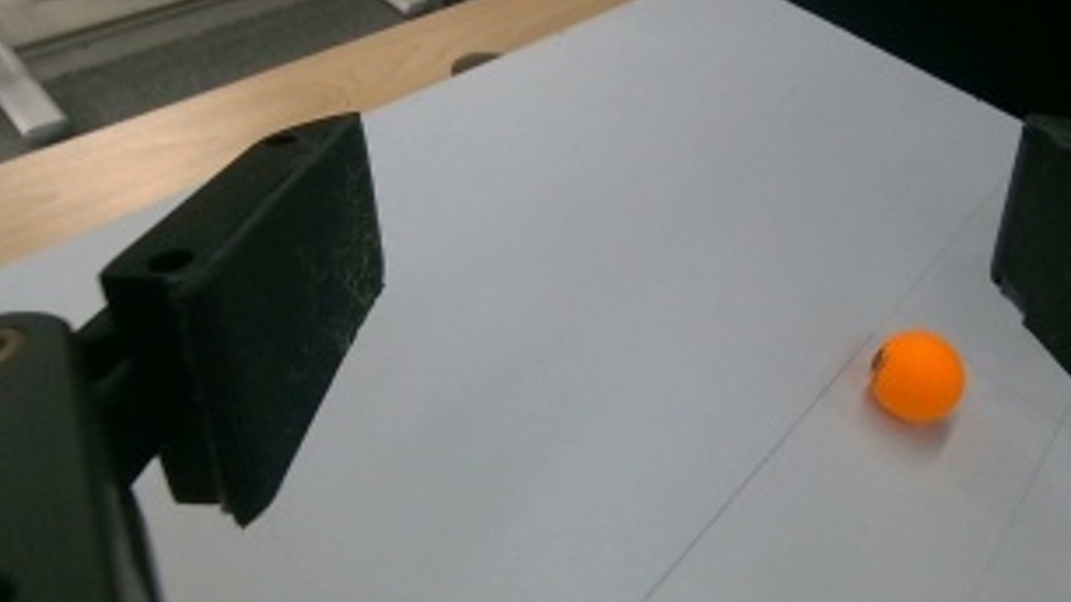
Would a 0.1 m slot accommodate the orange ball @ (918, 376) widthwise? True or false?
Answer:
true
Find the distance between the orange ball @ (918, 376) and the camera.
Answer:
0.325 m
